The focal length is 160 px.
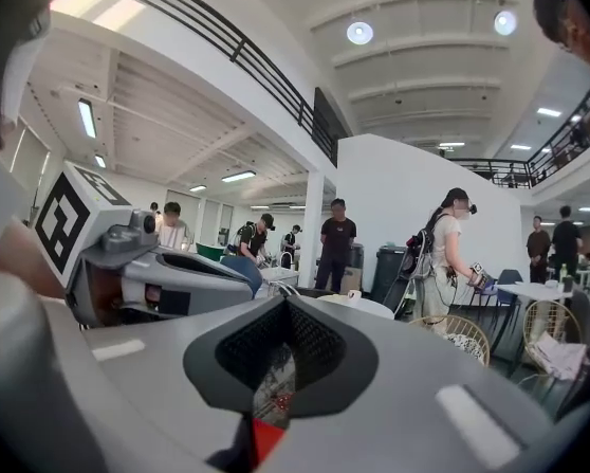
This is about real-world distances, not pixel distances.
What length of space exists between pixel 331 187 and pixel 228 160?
2472 mm

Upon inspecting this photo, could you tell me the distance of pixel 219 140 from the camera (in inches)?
90.54

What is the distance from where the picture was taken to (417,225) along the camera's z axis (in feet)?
8.410

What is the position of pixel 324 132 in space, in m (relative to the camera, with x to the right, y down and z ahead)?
(0.735, -2.531, 3.424)

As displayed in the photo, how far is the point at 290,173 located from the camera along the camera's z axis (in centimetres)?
370.8

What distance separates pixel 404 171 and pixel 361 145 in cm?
119.6

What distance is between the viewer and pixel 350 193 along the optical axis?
3337 mm

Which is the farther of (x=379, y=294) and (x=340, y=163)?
(x=340, y=163)

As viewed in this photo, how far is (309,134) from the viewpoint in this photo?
2.752 meters

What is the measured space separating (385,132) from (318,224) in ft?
20.260

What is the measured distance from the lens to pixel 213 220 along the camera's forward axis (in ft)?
19.737

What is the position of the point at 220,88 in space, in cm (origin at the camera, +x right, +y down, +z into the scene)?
(-74.1, -145.2, 110.5)

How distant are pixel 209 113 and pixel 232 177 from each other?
1722 mm

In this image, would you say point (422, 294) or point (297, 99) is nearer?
point (422, 294)

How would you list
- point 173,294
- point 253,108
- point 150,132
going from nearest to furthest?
1. point 173,294
2. point 253,108
3. point 150,132

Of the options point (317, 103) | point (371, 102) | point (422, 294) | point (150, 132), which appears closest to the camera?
point (422, 294)

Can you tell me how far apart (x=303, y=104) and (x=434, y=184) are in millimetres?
2992

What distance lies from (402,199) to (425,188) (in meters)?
0.510

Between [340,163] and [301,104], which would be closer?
[301,104]

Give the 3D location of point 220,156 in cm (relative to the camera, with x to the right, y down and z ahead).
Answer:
(-157.5, -167.1, 291.6)

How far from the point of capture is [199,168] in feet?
11.758

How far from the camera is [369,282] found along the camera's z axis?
9.528 ft

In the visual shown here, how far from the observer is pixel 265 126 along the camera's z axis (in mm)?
1710
